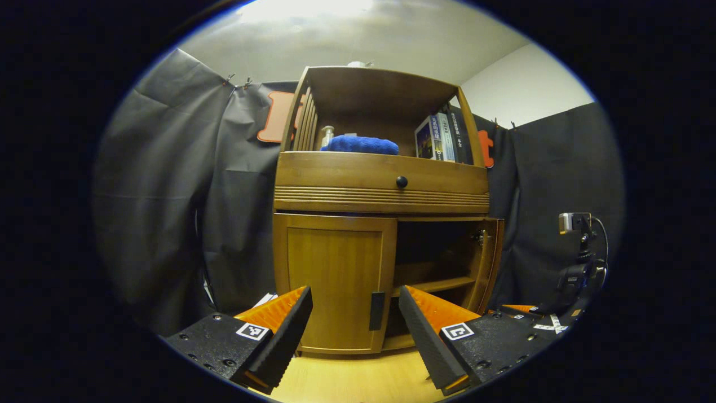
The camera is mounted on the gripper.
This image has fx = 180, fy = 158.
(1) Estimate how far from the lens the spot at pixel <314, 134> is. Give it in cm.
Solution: 70.9 cm
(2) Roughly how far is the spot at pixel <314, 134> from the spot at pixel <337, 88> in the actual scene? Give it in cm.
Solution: 24.6 cm
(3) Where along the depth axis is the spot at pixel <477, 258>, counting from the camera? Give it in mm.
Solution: 397 mm
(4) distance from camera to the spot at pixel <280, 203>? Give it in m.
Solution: 0.352 m
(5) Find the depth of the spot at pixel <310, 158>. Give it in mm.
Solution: 368 mm
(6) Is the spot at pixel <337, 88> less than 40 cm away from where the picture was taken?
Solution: nope
